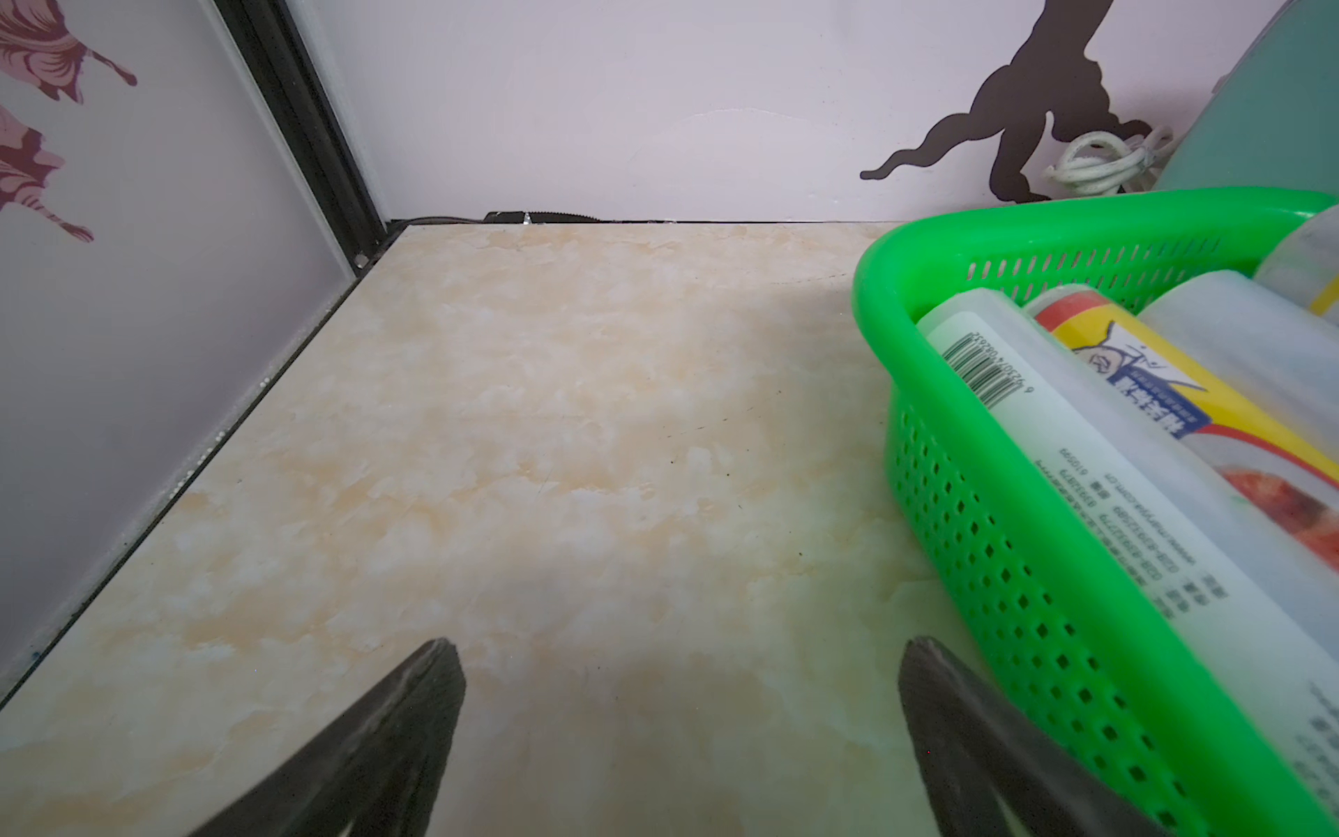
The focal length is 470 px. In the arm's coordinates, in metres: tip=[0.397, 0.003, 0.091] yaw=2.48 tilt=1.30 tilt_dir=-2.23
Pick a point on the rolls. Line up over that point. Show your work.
Rolls: at (1131, 464)
Where the gripper would land: (677, 762)
Gap right in the image ≈ 0.118 m
Gap up in the image ≈ 0.042 m
Image right, in the arm's axes = (cos(yaw), sin(yaw)) = (cos(2.48), sin(2.48)) = (-0.789, 0.614)
Image up, in the arm's axes = (-sin(yaw), cos(yaw)) = (-0.614, -0.789)
Move = gap right · image right + gap up · image up = 0.118 · (-0.789, 0.614) + 0.042 · (-0.614, -0.789) = (-0.119, 0.039) m
New position = tip + move = (0.397, 0.003) + (-0.119, 0.039) = (0.278, 0.042) m
Length of the move = √((-0.119)² + 0.039²) = 0.125 m
Lined up before moving (within 0.02 m)? 0.125 ≥ 0.02, so no
